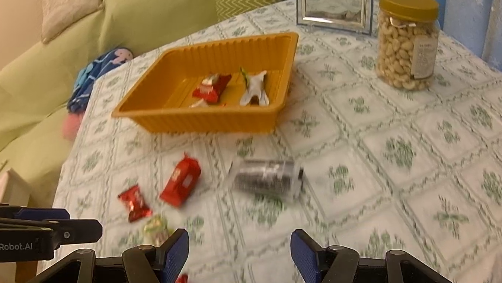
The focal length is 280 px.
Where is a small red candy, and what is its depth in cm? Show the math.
Position in the image: (181, 183)
Edges: (169, 204), (194, 159)
Size in pixels = sqrt((194 - 169)**2 + (204 - 159)**2) = 51 px
True size ~ 6.3 cm
Depth = focal length * true size / size in pixels = 280 * 6.3 / 51 = 34.6 cm
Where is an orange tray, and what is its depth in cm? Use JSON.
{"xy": [175, 85], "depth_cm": 52.3}
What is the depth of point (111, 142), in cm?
46.6
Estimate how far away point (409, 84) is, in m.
0.355
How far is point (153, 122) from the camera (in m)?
0.413
